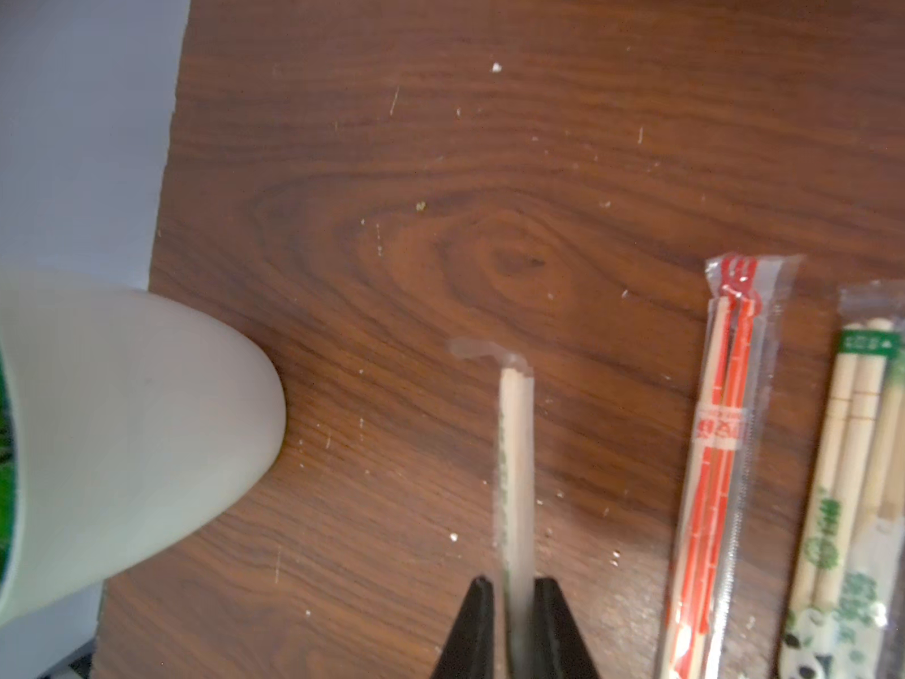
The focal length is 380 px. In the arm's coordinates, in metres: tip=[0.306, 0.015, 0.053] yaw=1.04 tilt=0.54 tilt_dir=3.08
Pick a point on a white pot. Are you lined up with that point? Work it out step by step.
White pot: pixel (147, 399)
Spot straight below the gripper: (538, 521)
Error right in the picture ≈ -0.104 m
Error up in the picture ≈ 0.043 m
Picture right, in the arm's axes = (cos(yaw), sin(yaw)) = (cos(1.04), sin(1.04)) = (0.506, 0.862)
Picture up, in the arm's axes = (-sin(yaw), cos(yaw)) = (-0.862, 0.506)
Move = error right × picture right + error up × picture up = -0.104 × (0.506, 0.862) + 0.043 × (-0.862, 0.506) = (-0.090, -0.068) m
Goal = tip + move = (0.306, 0.015) + (-0.090, -0.068) = (0.216, -0.053) m
Length of the move = √((-0.090)² + (-0.068)²) = 0.113 m
Lined up (within 0.02 m)? 0.113 ≥ 0.02, so no
